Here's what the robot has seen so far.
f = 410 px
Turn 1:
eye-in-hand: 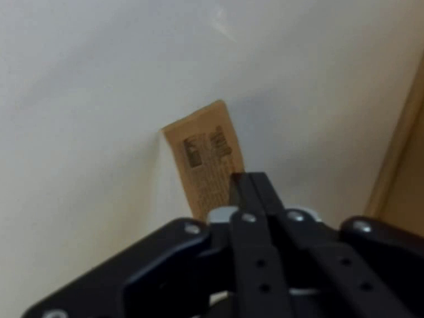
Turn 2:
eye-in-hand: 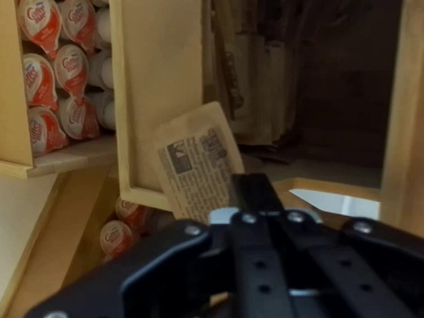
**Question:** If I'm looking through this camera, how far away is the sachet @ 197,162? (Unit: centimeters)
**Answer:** The camera's distance to the sachet @ 197,162 comes out to 18.4 cm.

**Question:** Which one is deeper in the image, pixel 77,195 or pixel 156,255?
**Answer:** In terms of distance to the camera, between pixel 156,255 and pixel 77,195 the larger belongs to pixel 77,195.

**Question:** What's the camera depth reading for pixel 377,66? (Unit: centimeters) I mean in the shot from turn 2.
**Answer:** As far as I can tell, pixel 377,66 is 29.0 cm from the camera.

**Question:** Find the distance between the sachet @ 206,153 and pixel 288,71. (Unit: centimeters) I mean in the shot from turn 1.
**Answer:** The sachet @ 206,153 and pixel 288,71 sit about 7.2 cm from each other.

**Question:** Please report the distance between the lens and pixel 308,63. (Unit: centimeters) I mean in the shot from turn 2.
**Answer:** In camera coordinates, pixel 308,63 has a depth of 30.6 cm.

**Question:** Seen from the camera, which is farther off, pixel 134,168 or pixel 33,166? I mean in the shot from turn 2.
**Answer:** Of pixel 134,168 and pixel 33,166, the one with the larger depth is pixel 33,166.

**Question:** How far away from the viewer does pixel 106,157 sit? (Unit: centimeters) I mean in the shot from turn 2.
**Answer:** The photo places pixel 106,157 at a depth of 30.0 cm.

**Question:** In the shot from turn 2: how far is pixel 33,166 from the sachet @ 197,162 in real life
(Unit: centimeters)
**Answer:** distance from the sachet @ 197,162 to pixel 33,166 is roughly 14.1 cm

